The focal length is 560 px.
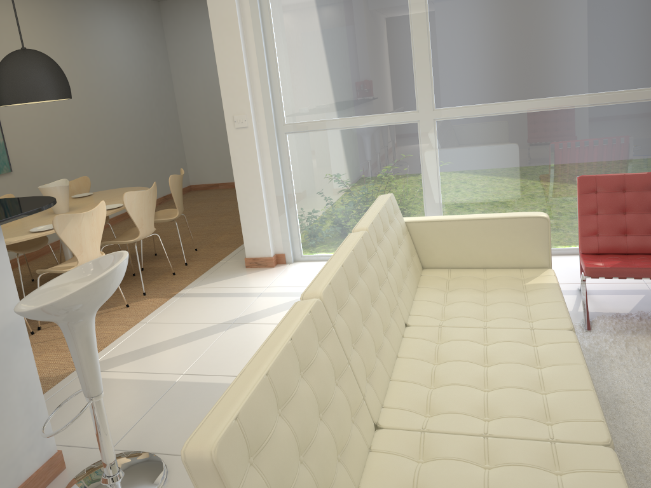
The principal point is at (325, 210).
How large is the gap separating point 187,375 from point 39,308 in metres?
1.49

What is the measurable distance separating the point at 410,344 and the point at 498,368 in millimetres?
396

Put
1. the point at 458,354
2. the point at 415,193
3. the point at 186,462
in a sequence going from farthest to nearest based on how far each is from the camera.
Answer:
the point at 415,193 → the point at 458,354 → the point at 186,462

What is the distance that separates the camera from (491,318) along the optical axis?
2637 millimetres

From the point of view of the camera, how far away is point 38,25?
6.71 m

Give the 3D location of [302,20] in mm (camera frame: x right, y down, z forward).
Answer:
(-188, -1591, 4691)

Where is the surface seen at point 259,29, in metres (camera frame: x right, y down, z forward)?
(-0.56, -1.53, 4.74)

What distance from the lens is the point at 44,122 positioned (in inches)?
265

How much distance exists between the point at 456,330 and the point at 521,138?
2.44 meters

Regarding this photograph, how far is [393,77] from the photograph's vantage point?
4613 mm

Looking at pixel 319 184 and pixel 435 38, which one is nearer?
pixel 435 38

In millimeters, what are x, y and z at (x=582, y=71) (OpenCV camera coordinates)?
(1937, -1050, 4239)

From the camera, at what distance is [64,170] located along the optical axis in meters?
7.01

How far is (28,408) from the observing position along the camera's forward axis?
2.43 meters

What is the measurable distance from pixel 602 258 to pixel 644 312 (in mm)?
396

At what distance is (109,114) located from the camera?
7885 millimetres

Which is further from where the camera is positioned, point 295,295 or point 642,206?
point 295,295

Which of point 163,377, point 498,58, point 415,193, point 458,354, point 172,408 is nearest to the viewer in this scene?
point 458,354

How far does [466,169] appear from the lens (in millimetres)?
4641

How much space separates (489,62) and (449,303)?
7.63 ft

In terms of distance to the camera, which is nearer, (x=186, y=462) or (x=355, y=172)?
(x=186, y=462)

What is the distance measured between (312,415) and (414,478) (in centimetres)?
40

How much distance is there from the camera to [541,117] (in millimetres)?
4394
